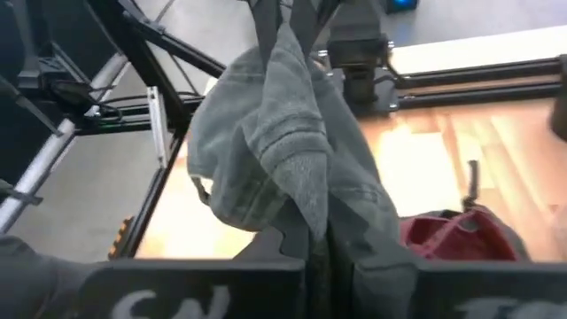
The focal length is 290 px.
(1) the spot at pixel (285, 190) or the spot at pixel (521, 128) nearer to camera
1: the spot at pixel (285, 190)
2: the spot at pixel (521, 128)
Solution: 1
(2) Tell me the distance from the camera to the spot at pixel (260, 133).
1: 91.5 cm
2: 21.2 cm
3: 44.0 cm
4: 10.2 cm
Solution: 4
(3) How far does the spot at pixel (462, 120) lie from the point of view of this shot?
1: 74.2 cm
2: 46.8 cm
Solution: 2
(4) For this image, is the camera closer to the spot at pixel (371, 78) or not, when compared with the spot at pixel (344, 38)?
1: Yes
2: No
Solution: 2
